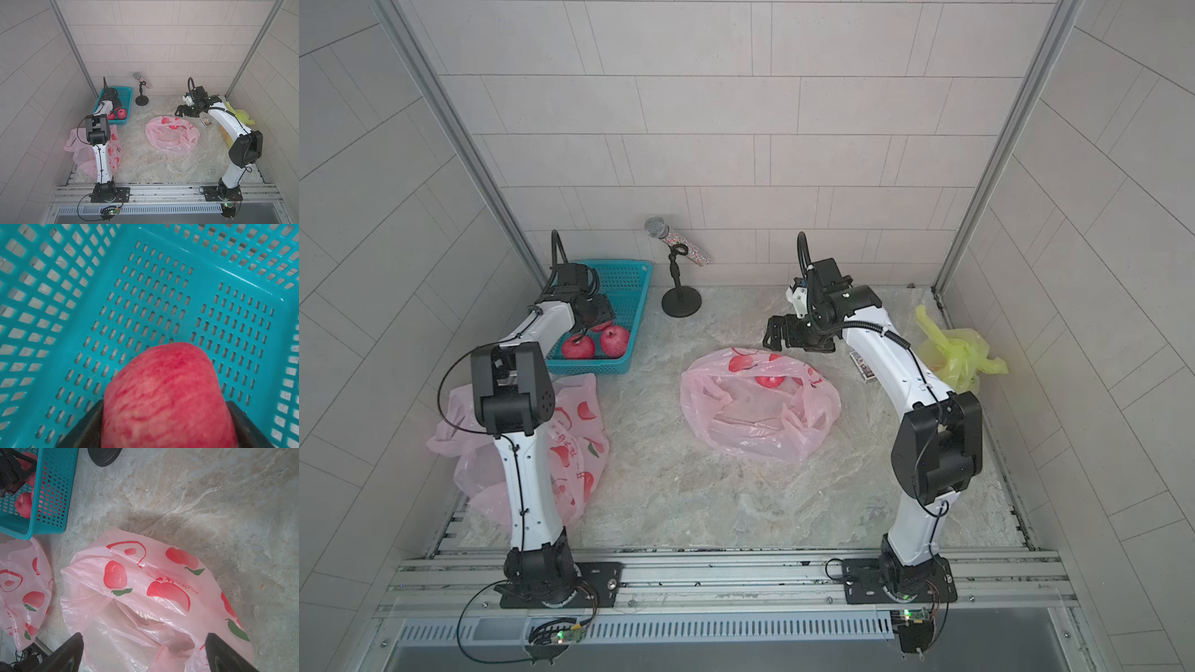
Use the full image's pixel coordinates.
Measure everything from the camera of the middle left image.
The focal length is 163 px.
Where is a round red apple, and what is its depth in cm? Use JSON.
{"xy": [169, 398], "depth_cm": 6.7}
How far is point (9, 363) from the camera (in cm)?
10.7
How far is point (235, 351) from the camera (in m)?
0.163
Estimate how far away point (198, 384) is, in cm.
7.3
